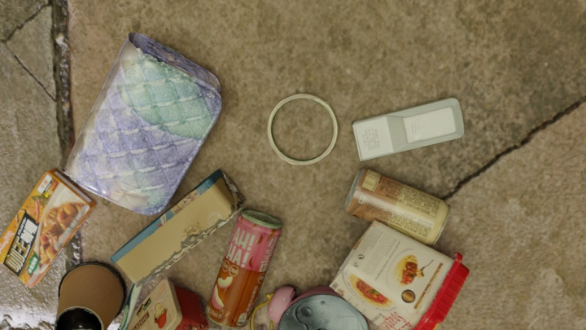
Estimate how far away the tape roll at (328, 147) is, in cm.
90.8
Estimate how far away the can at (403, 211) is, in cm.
89.2
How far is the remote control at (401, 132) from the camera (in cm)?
87.9
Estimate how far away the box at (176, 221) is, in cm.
94.0
